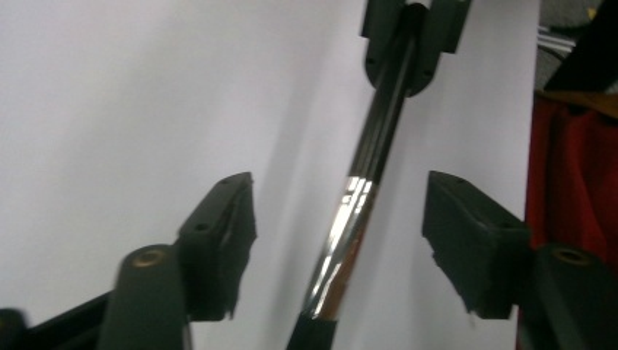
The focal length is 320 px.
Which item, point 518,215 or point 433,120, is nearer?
point 518,215

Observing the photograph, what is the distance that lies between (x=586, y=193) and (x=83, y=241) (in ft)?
1.01

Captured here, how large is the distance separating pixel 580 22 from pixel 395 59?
5.309ft

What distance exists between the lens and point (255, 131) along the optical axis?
0.18 meters

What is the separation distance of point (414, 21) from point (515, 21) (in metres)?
0.16

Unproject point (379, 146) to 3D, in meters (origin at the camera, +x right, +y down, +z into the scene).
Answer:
(0.024, -0.010, 0.108)

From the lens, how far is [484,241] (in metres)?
0.07

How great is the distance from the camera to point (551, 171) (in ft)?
0.80

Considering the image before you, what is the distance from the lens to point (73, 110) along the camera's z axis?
183 millimetres

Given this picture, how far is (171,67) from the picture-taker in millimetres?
197

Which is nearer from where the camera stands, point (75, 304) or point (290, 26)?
point (75, 304)

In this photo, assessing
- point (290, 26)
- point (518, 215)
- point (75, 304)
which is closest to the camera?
point (75, 304)

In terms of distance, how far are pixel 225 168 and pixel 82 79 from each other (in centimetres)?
10.8

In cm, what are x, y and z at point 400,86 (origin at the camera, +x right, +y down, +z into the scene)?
(3.3, -3.3, 11.7)

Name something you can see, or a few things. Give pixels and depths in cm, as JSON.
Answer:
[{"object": "metal shaft", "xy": [372, 146], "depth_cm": 10.8}]

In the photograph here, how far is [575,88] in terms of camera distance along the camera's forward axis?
0.39m

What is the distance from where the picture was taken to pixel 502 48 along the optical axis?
214mm

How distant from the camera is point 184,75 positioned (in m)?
0.20
